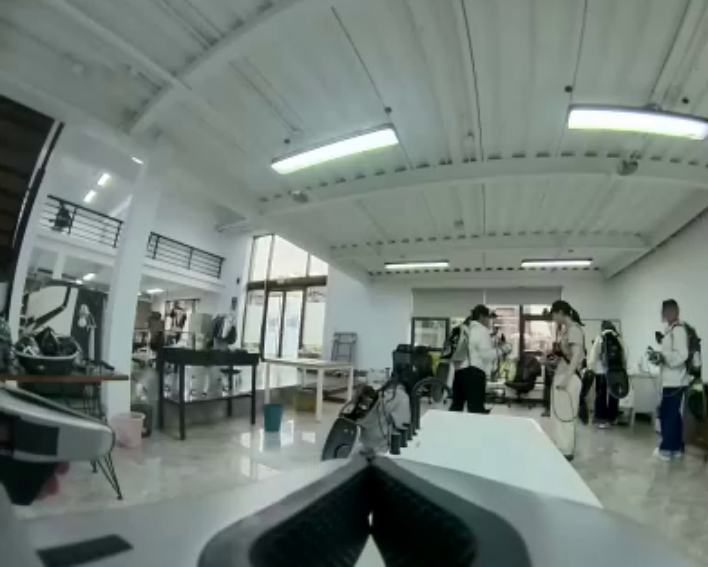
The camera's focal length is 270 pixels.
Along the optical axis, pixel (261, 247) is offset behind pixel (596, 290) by 2.0 metres.
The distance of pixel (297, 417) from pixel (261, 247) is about 3.7 metres.
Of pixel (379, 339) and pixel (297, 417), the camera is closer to pixel (297, 417).
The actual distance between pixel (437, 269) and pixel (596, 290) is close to 2.9 metres.
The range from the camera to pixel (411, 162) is 2.7 metres.
